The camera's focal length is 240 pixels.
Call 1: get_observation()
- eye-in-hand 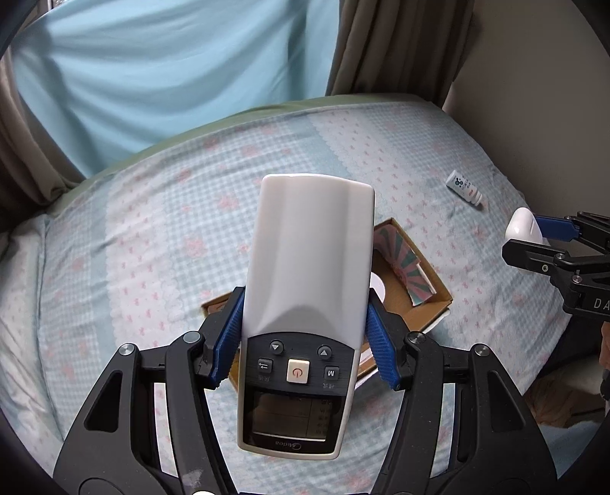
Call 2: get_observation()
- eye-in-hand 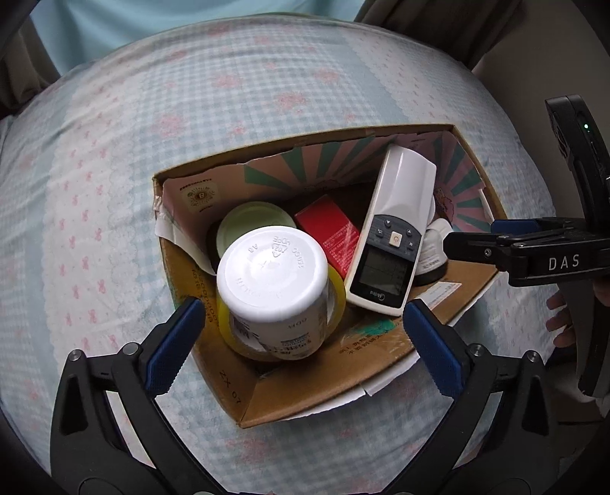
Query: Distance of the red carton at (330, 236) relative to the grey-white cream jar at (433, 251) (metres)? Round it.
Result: Approximately 0.11 metres.
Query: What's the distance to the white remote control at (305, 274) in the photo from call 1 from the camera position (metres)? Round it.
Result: The depth is 0.10 metres.
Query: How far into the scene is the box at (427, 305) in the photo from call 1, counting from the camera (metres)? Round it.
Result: It's 0.33 metres away.
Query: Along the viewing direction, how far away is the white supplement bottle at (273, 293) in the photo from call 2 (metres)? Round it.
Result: I'd say 0.10 metres.
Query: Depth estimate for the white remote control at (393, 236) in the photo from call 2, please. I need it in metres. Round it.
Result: Close to 0.19 metres.
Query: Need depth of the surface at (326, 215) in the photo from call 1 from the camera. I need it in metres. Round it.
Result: I'd say 0.11 metres.
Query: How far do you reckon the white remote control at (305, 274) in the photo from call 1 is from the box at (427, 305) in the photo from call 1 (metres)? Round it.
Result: 0.32 metres
